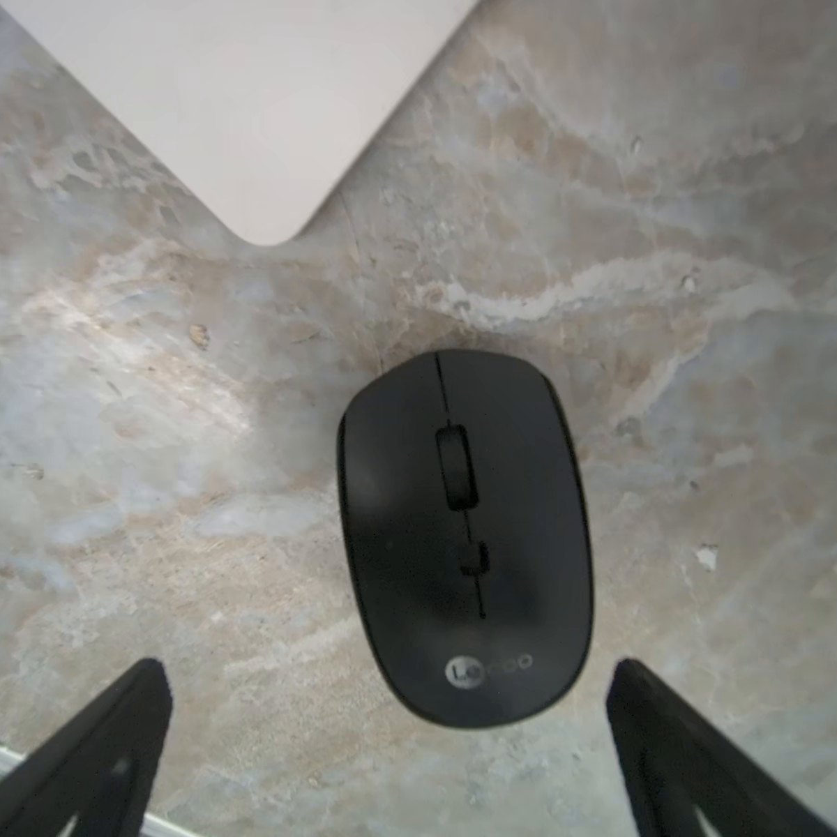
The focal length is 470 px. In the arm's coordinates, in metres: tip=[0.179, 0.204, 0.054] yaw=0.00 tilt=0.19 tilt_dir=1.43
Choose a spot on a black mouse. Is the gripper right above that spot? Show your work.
Black mouse: at (462, 507)
Spot straight below the gripper: (395, 631)
Error right in the picture ≈ 0.015 m
Error up in the picture ≈ 0.027 m
Picture right, in the arm's axes = (cos(yaw), sin(yaw)) = (cos(0.00), sin(0.00)) = (1.000, 0.000)
Picture up, in the arm's axes = (-sin(yaw), cos(yaw)) = (0.000, 1.000)
Move = error right * picture right + error up * picture up = 0.015 * (1.000, 0.000) + 0.027 * (0.000, 1.000) = (0.015, 0.027) m
New position = tip + move = (0.179, 0.204) + (0.015, 0.027) = (0.194, 0.231) m
Length of the move = sqrt(0.015^2 + 0.027^2) = 0.031 m
Lined up (within 0.02 m)? 0.031 >= 0.02, so no
